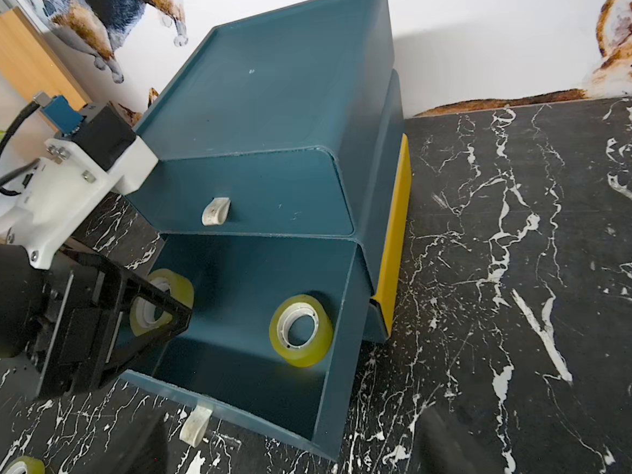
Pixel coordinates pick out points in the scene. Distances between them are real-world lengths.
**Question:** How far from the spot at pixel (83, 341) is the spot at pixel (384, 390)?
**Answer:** 9.6in

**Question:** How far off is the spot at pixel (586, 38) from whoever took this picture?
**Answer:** 17.3in

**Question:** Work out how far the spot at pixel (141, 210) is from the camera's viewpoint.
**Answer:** 11.7in

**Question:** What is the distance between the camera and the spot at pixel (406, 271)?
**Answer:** 15.6in

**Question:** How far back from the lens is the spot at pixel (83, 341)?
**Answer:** 7.8in

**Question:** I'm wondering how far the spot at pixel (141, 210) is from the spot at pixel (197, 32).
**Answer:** 16.0in

